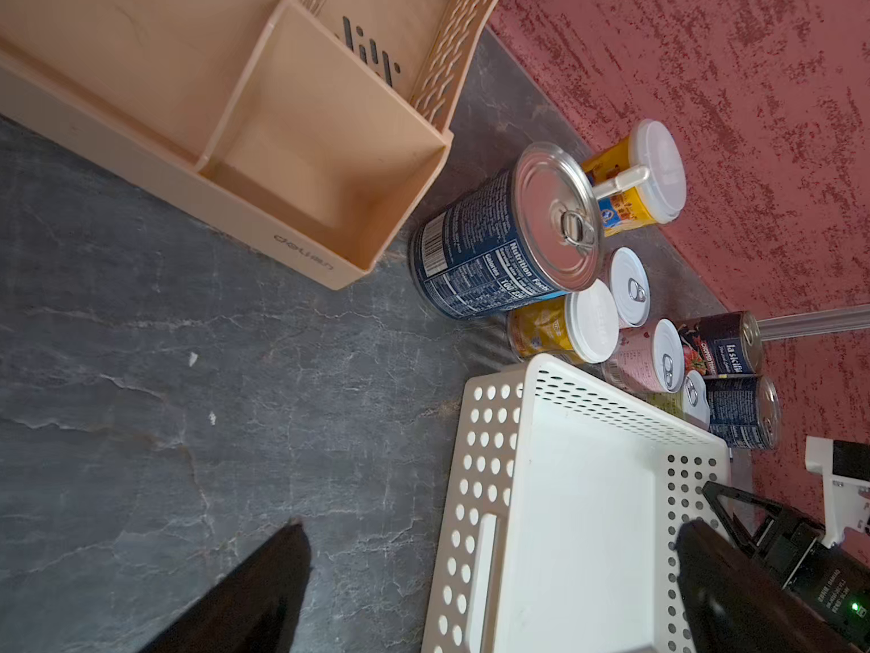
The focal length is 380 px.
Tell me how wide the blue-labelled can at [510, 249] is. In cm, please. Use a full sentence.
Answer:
Measured across, the blue-labelled can at [510, 249] comes to 7.6 cm.
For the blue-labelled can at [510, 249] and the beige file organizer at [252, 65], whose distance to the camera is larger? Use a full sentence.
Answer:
As for the blue-labelled can at [510, 249] and the beige file organizer at [252, 65], the farther away is the blue-labelled can.
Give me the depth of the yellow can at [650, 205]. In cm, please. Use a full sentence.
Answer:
In camera coordinates, the yellow can at [650, 205] has a depth of 25.9 cm.
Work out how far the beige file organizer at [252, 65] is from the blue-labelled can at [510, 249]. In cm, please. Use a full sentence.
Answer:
Taking depth into account, the beige file organizer at [252, 65] and the blue-labelled can at [510, 249] are 13.5 cm apart.
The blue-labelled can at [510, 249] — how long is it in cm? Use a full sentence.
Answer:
The object referred to as the blue-labelled can at [510, 249] is roughly 13.0 cm long.
